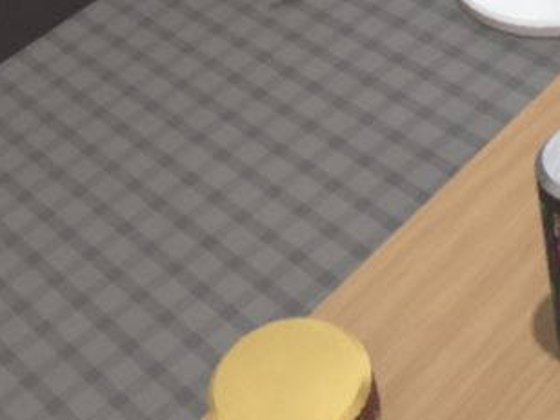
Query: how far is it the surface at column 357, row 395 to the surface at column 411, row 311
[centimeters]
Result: 8.8 cm
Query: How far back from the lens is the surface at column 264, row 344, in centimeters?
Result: Approximately 69.6 cm.
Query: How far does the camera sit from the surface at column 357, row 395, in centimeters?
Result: The surface at column 357, row 395 sits about 66.0 cm away.
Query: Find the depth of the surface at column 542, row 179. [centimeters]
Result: Roughly 59.8 cm.
